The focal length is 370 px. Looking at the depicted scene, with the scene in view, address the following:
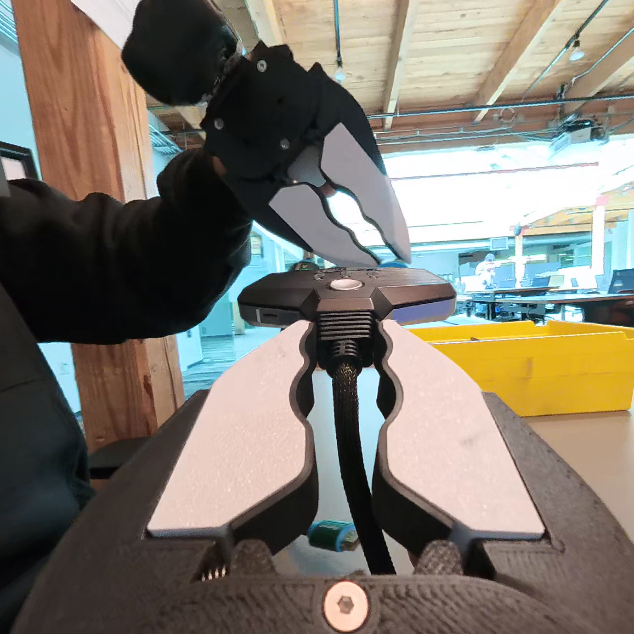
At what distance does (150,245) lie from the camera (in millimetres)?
373

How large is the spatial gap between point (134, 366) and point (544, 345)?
2.736 ft

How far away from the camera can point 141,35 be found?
15.8 centimetres

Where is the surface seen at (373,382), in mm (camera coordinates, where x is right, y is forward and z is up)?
(111, 684, -129)

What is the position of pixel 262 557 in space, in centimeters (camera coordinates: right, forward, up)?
(-0.8, 5.6, -3.8)

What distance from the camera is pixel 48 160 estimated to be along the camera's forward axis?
87.6 cm

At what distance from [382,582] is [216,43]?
0.19 metres

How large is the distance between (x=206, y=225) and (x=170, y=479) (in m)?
0.29

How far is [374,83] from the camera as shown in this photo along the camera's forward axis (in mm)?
4678

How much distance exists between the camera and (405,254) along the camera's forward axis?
23.9 centimetres

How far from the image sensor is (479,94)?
16.139 ft

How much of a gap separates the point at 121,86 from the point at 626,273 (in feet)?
14.57

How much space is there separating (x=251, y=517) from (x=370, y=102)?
580.3cm

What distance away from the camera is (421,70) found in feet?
14.65

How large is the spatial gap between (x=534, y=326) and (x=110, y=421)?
3.064ft

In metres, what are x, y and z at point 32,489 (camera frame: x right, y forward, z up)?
(-0.205, 0.278, -0.129)

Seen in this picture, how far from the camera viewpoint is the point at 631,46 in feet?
12.81

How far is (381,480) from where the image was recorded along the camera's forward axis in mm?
70
